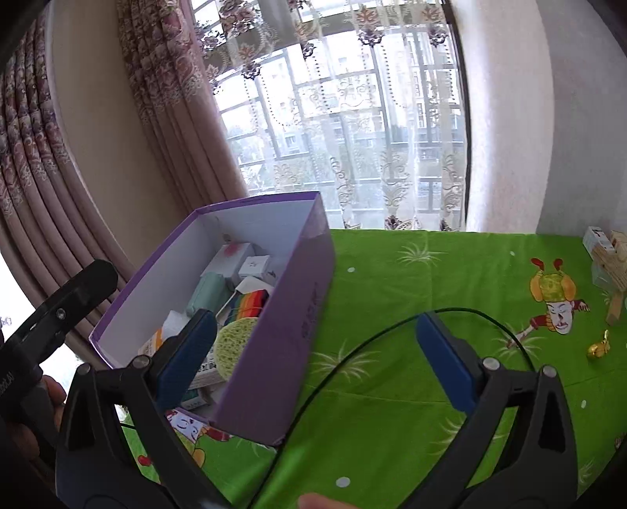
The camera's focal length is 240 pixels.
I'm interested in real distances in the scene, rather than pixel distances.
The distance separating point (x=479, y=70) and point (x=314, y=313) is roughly 74.2 cm.
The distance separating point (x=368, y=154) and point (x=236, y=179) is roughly 40.4 cm.
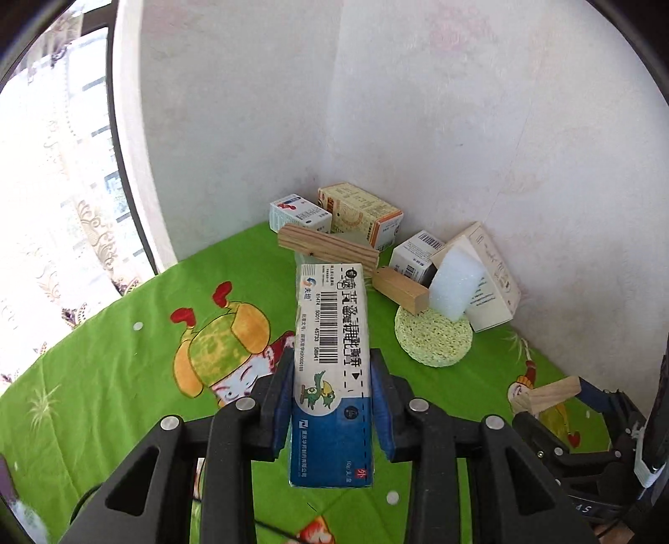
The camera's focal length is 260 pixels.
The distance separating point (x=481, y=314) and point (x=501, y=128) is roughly 16.0 cm.
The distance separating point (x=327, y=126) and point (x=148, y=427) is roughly 25.4 cm.
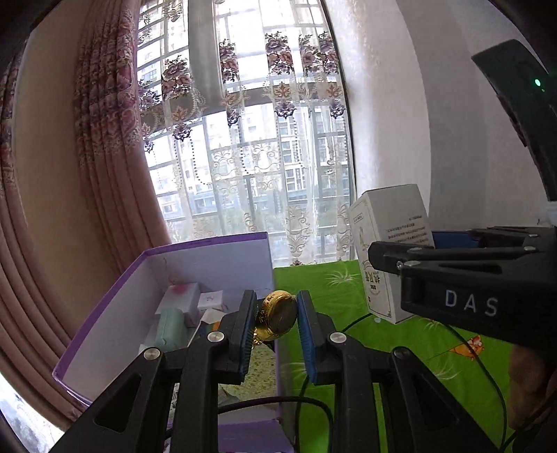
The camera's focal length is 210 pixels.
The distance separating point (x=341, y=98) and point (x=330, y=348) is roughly 73.0 cm.
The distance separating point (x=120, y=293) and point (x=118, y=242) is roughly 48.4 cm.
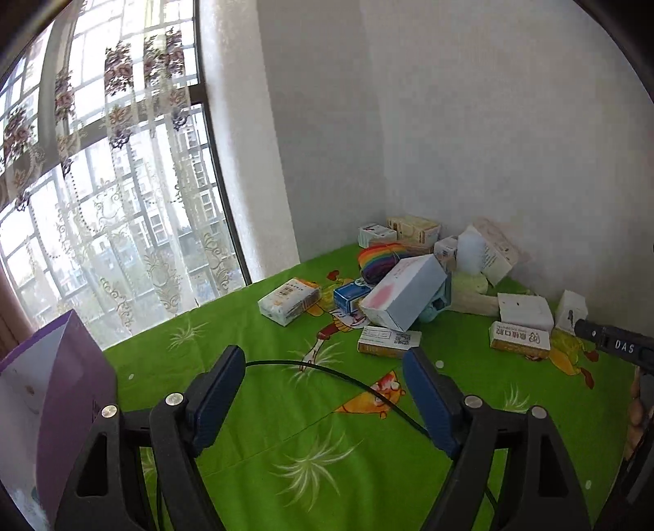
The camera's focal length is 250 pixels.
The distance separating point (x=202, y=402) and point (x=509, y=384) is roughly 26.3 cm.
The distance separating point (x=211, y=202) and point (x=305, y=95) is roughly 43.8 cm.
